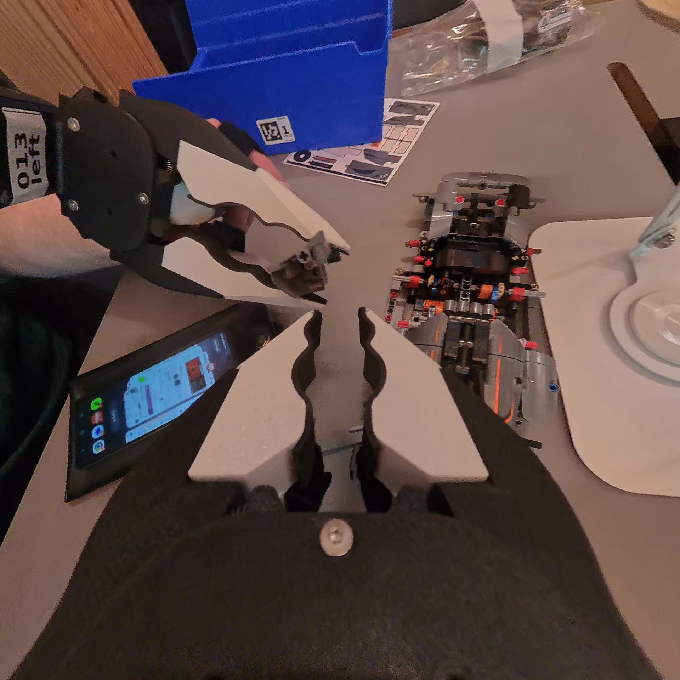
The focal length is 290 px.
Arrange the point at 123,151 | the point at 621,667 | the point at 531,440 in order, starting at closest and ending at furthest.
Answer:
1. the point at 621,667
2. the point at 123,151
3. the point at 531,440

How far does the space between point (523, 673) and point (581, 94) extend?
1.721 ft

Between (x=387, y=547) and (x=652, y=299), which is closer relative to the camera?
(x=387, y=547)

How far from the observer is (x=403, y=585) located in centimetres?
4.4

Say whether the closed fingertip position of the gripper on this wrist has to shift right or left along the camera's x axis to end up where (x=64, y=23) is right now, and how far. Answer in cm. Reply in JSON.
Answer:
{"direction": "left", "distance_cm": 38.9}

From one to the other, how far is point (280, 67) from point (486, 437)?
0.382m

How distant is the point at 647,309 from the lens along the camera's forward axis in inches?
8.50

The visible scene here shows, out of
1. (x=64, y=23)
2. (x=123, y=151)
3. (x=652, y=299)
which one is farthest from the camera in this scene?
(x=64, y=23)

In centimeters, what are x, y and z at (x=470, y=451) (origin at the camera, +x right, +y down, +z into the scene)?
(3.1, 2.7, 6.8)

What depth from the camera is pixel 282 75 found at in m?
0.294

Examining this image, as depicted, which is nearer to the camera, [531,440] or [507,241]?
[531,440]

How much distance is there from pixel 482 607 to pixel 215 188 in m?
0.188

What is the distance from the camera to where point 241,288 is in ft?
0.579

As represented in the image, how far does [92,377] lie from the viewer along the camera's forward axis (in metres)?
0.273

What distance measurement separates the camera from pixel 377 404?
0.264ft

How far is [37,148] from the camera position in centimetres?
13.9

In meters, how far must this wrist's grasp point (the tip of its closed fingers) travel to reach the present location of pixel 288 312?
0.139

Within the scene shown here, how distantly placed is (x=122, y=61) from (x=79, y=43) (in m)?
0.072

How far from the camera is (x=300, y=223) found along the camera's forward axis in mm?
158

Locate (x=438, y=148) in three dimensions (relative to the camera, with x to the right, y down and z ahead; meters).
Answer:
(0.118, -0.228, 0.341)

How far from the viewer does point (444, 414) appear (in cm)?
7.8

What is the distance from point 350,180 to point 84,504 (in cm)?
41.0

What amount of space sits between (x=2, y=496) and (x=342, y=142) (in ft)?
1.657

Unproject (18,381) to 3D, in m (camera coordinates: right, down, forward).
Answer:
(-0.328, 0.042, 0.291)

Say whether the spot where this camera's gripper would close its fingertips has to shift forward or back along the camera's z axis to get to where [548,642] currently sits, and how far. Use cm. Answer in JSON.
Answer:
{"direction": "back", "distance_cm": 11.3}

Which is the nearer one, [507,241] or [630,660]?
[630,660]

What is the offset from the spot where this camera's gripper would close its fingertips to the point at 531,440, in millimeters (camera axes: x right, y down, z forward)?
(126, 81, 36)
